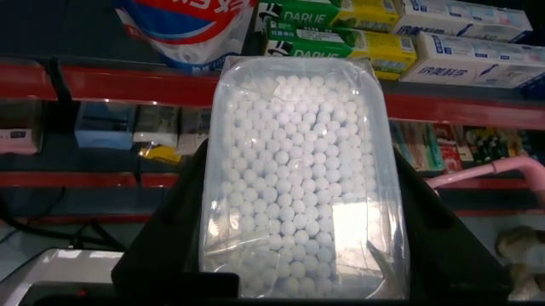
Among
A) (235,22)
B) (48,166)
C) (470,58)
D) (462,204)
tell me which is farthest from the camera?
(462,204)

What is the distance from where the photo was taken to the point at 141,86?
318mm

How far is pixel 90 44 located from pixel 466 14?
494 millimetres

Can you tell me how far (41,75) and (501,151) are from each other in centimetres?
123.3

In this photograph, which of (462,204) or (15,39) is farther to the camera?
(462,204)

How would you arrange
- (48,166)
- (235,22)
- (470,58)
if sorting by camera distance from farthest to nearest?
(48,166), (470,58), (235,22)

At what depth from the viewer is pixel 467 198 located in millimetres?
1156

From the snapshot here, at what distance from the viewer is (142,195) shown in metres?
1.05

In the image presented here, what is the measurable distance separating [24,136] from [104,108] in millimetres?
170

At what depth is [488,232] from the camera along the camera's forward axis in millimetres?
1318

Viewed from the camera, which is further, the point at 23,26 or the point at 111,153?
the point at 111,153

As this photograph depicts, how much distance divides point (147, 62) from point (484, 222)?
160.8 centimetres

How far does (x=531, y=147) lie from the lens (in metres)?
0.97

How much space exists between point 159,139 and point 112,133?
10.4cm

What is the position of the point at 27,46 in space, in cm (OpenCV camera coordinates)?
(-25.3, -11.6, 29.5)

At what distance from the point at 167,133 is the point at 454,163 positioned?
867 millimetres

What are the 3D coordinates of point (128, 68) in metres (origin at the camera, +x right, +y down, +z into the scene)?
(-0.156, -0.098, 0.312)

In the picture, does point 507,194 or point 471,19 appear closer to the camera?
point 471,19

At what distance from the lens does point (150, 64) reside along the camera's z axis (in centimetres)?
31.3

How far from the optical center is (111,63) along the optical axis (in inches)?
12.06

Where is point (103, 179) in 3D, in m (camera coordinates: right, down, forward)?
(-0.408, 0.060, 0.696)

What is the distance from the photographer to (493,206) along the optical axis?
1.18m

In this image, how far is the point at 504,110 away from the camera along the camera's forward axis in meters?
0.43
